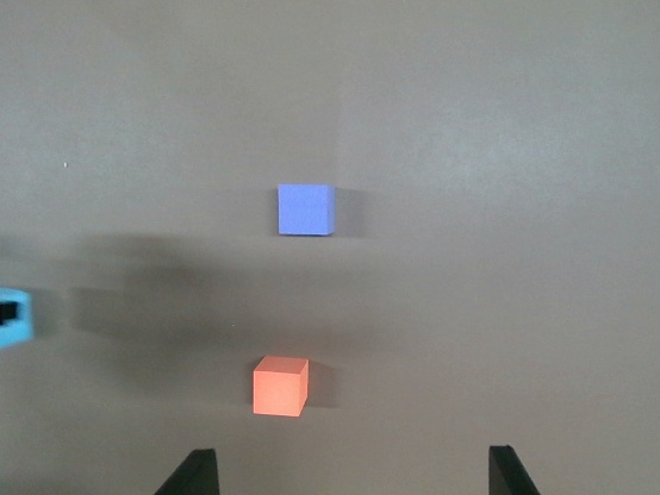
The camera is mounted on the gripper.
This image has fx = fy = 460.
For the next grasp on the blue block @ (305, 205), shift left or shift right? -> My answer: left.
What's the remaining forward stroke to the blue block @ (305, 205) in cm? A rough figure will do. -> Estimated 41 cm.
gripper cam: up or down to line up with the blue block @ (305, 205)? -> Up from the camera's view.
